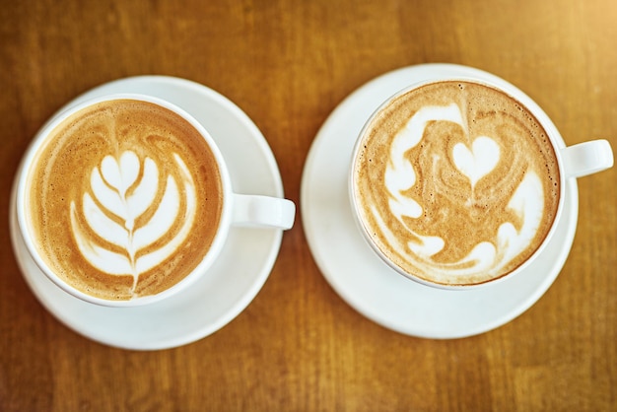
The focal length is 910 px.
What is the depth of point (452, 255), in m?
0.458
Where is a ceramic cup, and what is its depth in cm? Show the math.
Position in the image: (130, 200)
Opposite edges: (16, 190), (294, 214)
Size in pixels = sqrt((294 - 16)**2 + (214 - 190)**2) = 279 px
Physical size ~ 14.2 cm
Depth = focal length * physical size / size in pixels = 910 * 14.2 / 279 = 46.3 cm
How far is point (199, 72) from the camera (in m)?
0.514
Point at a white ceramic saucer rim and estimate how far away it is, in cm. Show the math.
Position in the image: (318, 232)
Opposite edges: (330, 115), (506, 322)
Size in pixels = sqrt((506 - 330)**2 + (322 - 115)**2) = 272 px
Physical size ~ 14.5 cm
Depth = focal length * physical size / size in pixels = 910 * 14.5 / 272 = 48.5 cm
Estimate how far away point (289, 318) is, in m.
0.508
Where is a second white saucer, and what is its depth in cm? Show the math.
Position in the image: (372, 271)
Opposite edges: (314, 143), (502, 324)
Size in pixels = sqrt((502 - 314)**2 + (324 - 143)**2) = 261 px
Physical size ~ 14.0 cm
Depth = focal length * physical size / size in pixels = 910 * 14.0 / 261 = 48.8 cm
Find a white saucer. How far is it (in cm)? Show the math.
Position in the image: (232, 261)
Opposite edges: (127, 348), (243, 113)
Size in pixels = sqrt((243 - 127)**2 + (348 - 113)**2) = 262 px
Physical size ~ 14.0 cm
Depth = focal length * physical size / size in pixels = 910 * 14.0 / 262 = 48.6 cm
